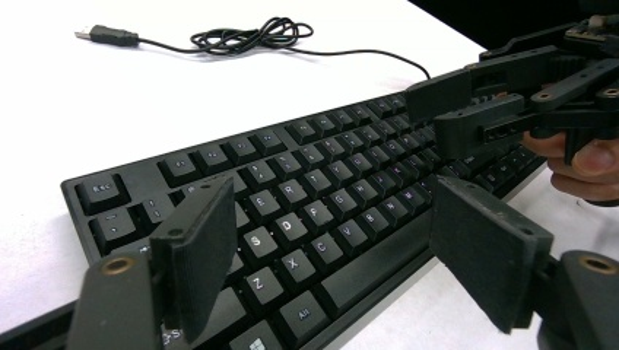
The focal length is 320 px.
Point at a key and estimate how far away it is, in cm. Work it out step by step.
Location: (301, 320)
Edge pixels: (281, 333), (319, 306)
Size in pixels = √((319 - 281)² + (333 - 306)²) = 47 px
True size ≈ 2.0 cm
Depth = focal length · true size / size in pixels = 320 · 2.0 / 47 = 13.6 cm
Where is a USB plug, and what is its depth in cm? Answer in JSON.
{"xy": [101, 34], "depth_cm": 25.6}
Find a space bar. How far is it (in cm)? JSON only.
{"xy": [346, 286], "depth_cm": 15.3}
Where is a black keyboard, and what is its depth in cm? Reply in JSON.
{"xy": [332, 169], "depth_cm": 19.9}
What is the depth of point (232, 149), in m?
0.188
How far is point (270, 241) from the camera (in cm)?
15.6
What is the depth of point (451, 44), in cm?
49.8
